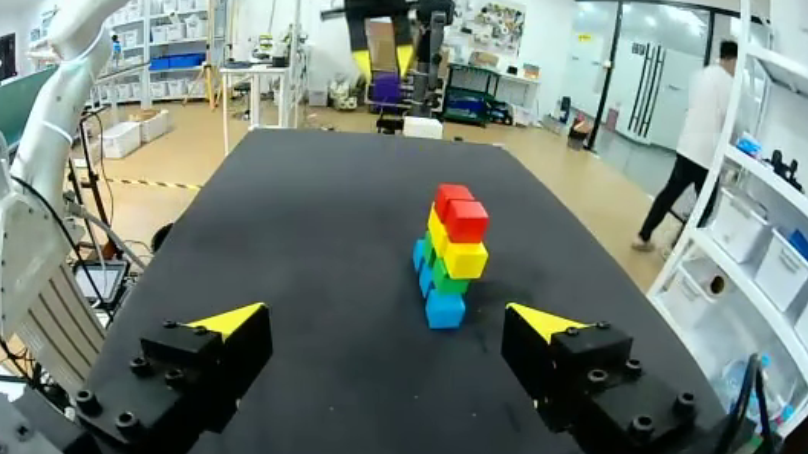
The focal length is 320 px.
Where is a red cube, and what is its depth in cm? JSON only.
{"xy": [469, 220], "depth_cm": 28.0}
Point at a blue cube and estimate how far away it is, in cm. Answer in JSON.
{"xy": [444, 306], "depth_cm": 29.8}
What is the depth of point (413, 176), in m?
0.621
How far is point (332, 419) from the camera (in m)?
0.206
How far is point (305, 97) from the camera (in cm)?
399.6
